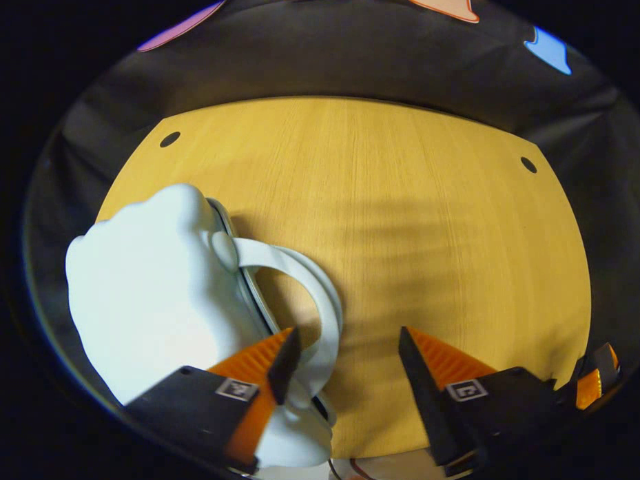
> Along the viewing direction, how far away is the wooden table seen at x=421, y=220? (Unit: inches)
Its depth is about 11.1 inches.
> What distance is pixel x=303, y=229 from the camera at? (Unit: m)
Roughly 0.285 metres from the viewpoint.
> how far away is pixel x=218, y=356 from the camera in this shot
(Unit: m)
0.126 metres.
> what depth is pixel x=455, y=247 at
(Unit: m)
0.264 metres.
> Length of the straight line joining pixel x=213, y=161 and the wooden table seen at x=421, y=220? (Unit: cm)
About 36.3 centimetres, straight-line.
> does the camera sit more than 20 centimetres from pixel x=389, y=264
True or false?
True.
